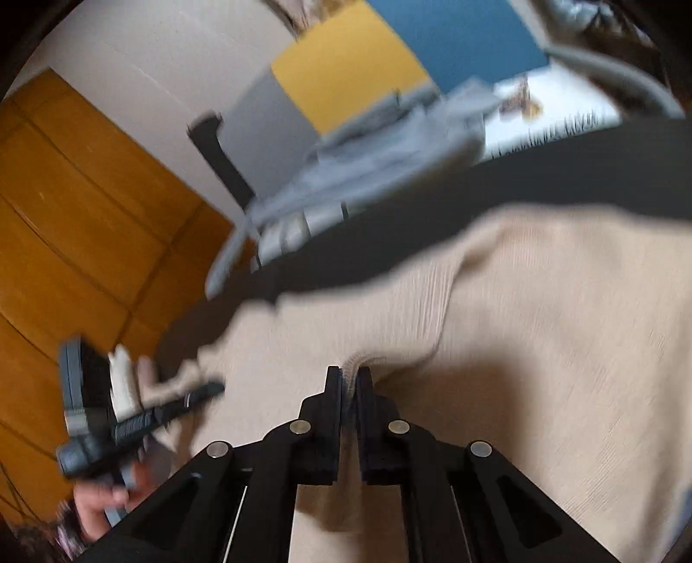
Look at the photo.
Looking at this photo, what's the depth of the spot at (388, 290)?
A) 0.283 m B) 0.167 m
B
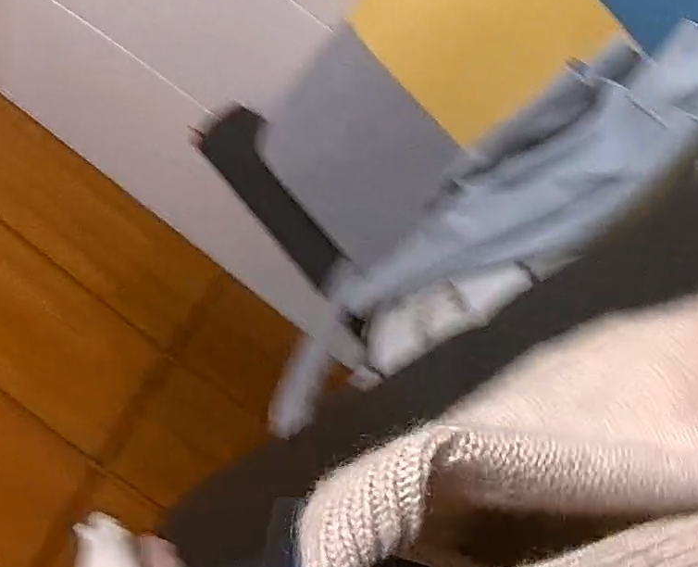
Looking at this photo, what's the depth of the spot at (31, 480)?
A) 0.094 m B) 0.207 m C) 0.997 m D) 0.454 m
C
